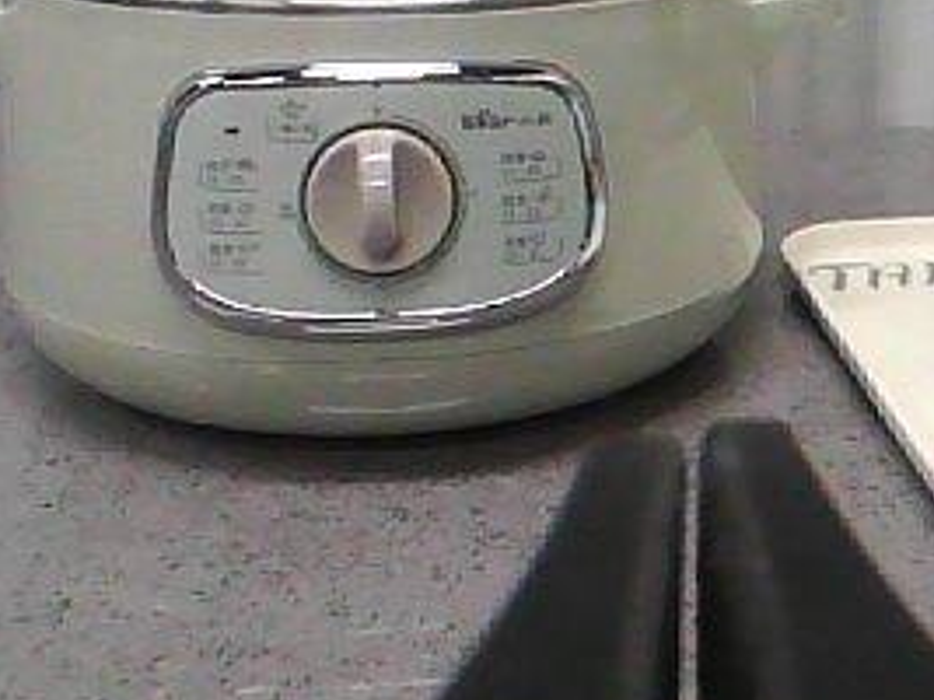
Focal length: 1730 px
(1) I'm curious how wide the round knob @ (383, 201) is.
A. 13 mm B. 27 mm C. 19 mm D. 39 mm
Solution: D.
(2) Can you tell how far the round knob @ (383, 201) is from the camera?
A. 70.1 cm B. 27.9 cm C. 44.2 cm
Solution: C.
